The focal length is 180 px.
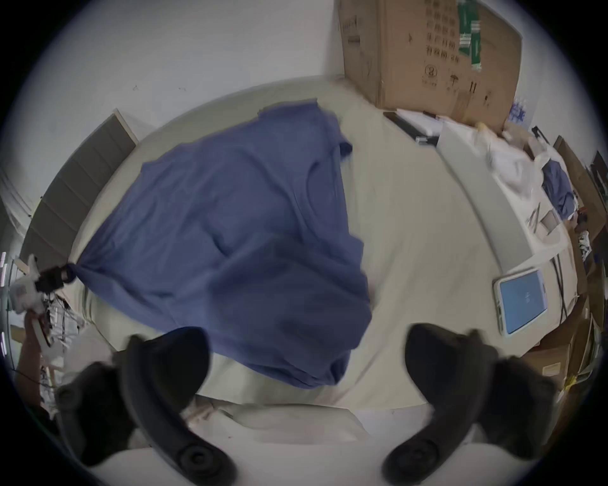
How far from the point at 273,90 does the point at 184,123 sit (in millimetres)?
435

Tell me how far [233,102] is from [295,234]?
2.521ft

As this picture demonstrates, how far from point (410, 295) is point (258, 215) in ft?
0.647

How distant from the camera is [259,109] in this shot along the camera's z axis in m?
0.445

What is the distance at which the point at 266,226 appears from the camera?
21.2cm

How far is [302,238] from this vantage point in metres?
0.199

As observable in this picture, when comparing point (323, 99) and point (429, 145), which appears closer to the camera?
point (429, 145)

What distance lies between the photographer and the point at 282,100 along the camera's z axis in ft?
1.534

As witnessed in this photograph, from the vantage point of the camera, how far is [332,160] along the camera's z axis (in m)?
0.244

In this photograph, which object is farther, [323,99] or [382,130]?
[323,99]

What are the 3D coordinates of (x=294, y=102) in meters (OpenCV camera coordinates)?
(-0.027, -0.426, 0.436)

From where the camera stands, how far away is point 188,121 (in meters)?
0.586

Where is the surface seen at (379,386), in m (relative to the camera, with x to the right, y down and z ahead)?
(0.067, 0.127, 0.117)

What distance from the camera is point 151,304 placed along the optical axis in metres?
0.185

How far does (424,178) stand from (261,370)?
32.3 centimetres

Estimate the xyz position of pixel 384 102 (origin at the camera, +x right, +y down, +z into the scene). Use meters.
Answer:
(0.220, -0.381, 0.359)

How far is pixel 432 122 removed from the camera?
28.9 cm

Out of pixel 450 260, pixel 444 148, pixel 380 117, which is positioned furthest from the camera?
pixel 380 117

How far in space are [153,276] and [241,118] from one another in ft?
1.569

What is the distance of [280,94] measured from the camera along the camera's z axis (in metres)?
0.515

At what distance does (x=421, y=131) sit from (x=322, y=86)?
473 mm

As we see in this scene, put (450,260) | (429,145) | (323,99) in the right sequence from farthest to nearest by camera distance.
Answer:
(323,99), (429,145), (450,260)

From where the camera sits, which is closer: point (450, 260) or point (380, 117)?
point (450, 260)
